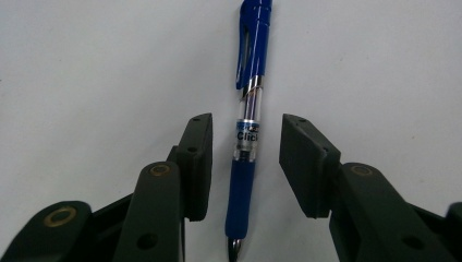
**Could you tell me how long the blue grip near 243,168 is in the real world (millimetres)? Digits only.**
39

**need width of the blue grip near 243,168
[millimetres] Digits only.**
10

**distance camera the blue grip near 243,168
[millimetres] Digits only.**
117

